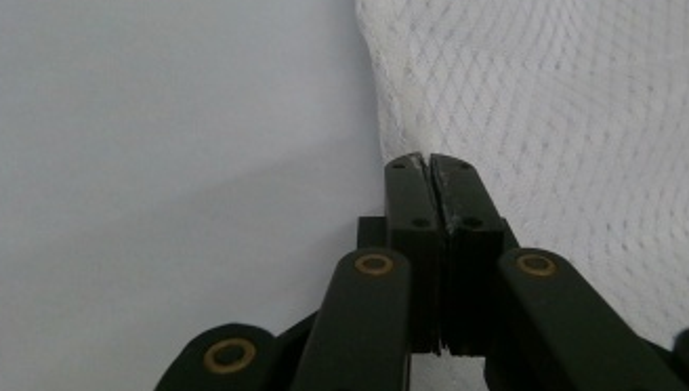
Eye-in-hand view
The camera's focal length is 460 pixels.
The surface at (112, 133) sits 12.3 centimeters from the camera.
The estimated depth of the surface at (51, 341) from the camera is 10.9 centimeters.
In this image, the depth of the surface at (1, 265) is roughly 11.0 centimeters.
The camera is separated from the surface at (5, 186) by 11.5 centimeters.
For the surface at (353, 284) versus the surface at (505, 139), closer to the camera is the surface at (353, 284).
Measured point to point, the surface at (51, 341) and the surface at (5, 186) are 3.9 centimeters apart.
